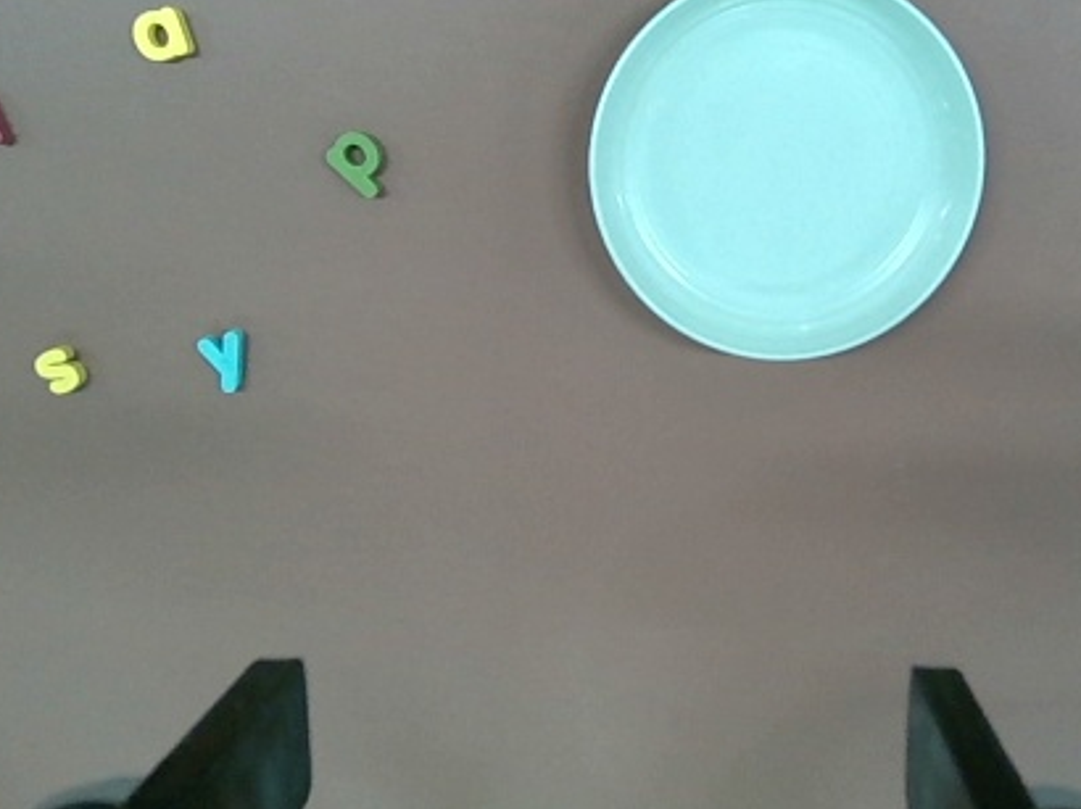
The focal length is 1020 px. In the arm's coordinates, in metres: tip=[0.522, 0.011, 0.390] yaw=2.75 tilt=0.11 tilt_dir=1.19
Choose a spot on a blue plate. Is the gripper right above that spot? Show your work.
Blue plate: at (787, 140)
Going straight down, the gripper lands at: (654, 271)
Error right in the image ≈ 0.069 m
Error up in the image ≈ 0.065 m
Image right, in the arm's axes = (cos(yaw), sin(yaw)) = (cos(2.75), sin(2.75)) = (-0.924, 0.382)
Image up, in the arm's axes = (-sin(yaw), cos(yaw)) = (-0.382, -0.924)
Move = error right × image right + error up × image up = 0.069 × (-0.924, 0.382) + 0.065 × (-0.382, -0.924) = (-0.089, -0.034) m
Target = tip + move = (0.522, 0.011) + (-0.089, -0.034) = (0.433, -0.023) m
Distance to move = √((-0.089)² + (-0.034)²) = 0.095 m
Lined up (within 0.02 m)? 0.095 ≥ 0.02, so no
